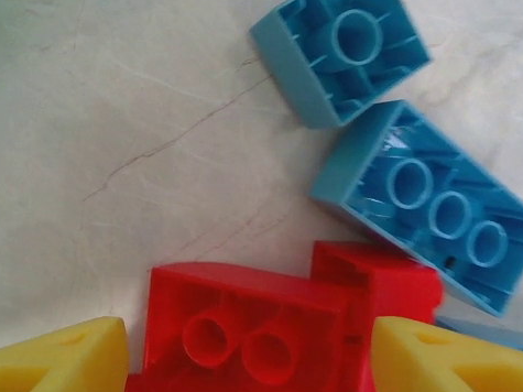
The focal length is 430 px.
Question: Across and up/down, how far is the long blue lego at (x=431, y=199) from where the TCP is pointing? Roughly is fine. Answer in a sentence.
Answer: Pointing the fingers straight at the long blue lego at (x=431, y=199) calls for a shift of 2 inches to the right and 1 inch up.

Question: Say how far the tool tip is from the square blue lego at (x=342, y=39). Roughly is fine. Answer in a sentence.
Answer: The straight-line distance between the gripper tips and the square blue lego at (x=342, y=39) is 3 inches.

